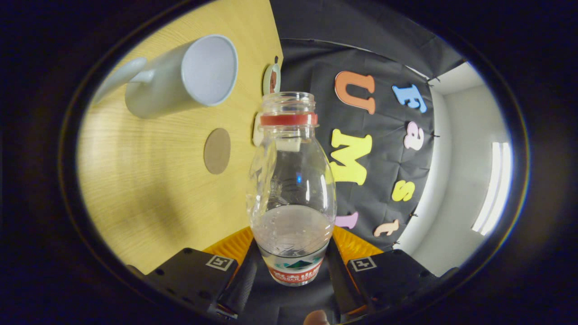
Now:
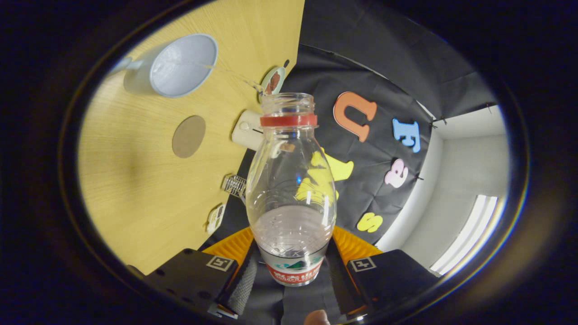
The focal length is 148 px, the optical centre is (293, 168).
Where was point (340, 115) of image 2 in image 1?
[343, 94]
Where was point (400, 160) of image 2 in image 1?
[412, 123]
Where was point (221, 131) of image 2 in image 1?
[244, 138]
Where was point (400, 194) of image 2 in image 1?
[424, 155]
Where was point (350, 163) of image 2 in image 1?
[368, 137]
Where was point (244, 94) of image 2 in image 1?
[252, 97]
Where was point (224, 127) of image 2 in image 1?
[245, 134]
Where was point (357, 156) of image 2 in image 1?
[372, 128]
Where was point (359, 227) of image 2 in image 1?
[394, 198]
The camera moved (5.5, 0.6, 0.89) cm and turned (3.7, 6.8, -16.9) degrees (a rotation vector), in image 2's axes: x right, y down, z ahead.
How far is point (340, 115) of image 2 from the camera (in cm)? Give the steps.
In image 1: (343, 94)
Lens distortion: too large to triangulate
Depth by eye ≈ 82.5 cm
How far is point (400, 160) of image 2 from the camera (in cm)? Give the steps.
In image 1: (412, 123)
Lens distortion: too large to triangulate
Depth by eye ≈ 99.2 cm
